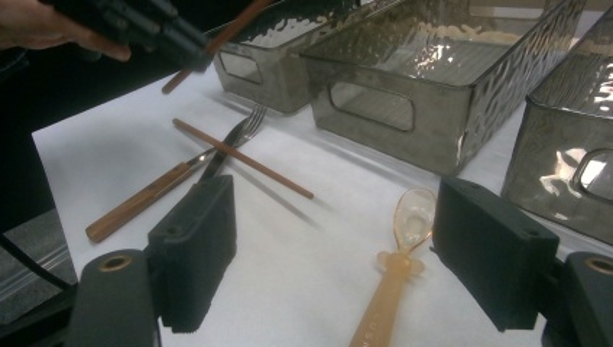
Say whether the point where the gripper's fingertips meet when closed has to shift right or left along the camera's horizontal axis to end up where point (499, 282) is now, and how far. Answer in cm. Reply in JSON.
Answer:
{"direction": "right", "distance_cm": 3.6}

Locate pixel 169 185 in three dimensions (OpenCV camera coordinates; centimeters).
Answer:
(-12.3, 1.1, 28.4)

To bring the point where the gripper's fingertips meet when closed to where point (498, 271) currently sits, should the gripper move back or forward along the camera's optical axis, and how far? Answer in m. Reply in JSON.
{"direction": "back", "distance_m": 0.039}

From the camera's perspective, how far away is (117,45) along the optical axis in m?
0.251

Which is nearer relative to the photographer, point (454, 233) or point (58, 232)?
point (454, 233)

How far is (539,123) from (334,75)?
0.149 m

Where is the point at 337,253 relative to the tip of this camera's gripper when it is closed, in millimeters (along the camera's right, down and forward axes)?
(12, 46, 94)

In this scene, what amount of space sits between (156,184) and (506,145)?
0.986 ft

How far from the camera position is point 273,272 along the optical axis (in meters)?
0.204

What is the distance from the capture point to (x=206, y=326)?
0.184 m

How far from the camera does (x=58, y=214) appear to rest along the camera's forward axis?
292 millimetres

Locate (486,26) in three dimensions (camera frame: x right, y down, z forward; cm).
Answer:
(22.6, -18.4, 39.0)

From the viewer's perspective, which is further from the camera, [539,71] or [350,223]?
[539,71]

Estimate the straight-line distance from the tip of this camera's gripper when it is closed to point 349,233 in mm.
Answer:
112

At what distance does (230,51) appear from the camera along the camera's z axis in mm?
360

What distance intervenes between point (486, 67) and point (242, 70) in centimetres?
27.9

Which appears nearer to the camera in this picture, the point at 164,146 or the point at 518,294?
the point at 518,294

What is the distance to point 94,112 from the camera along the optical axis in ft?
1.491

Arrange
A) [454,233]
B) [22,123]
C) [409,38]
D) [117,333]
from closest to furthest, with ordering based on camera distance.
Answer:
[117,333], [454,233], [409,38], [22,123]

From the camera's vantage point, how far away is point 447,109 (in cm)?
20.2

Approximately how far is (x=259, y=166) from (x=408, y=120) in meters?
0.148

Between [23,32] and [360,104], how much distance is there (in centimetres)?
30.4

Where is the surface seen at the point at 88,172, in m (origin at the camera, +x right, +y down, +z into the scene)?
(-0.234, -0.001, 0.336)

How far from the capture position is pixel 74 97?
103.7cm

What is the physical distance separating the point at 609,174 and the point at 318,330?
0.168 metres

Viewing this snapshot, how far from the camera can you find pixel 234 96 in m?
0.417

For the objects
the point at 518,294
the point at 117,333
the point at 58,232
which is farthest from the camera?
the point at 58,232
